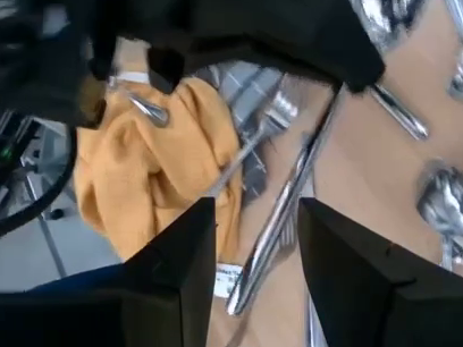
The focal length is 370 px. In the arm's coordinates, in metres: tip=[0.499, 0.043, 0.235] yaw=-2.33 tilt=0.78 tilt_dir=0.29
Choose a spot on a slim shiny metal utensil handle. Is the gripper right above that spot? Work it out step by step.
Slim shiny metal utensil handle: pixel (395, 107)
Where the gripper would land: (423, 177)
Error right in the picture ≈ -0.023 m
Error up in the picture ≈ 0.054 m
Picture right, in the arm's axes = (cos(yaw), sin(yaw)) = (cos(-2.33), sin(-2.33)) = (-0.688, -0.725)
Picture up, in the arm's axes = (-sin(yaw), cos(yaw)) = (0.725, -0.688)
Move = error right · picture right + error up · picture up = -0.023 · (-0.688, -0.725) + 0.054 · (0.725, -0.688) = (0.055, -0.020) m
New position = tip + move = (0.499, 0.043) + (0.055, -0.020) = (0.554, 0.023) m
Distance to move = √(0.055² + (-0.020)²) = 0.059 m
Lined up (within 0.02 m)? 0.059 ≥ 0.02, so no
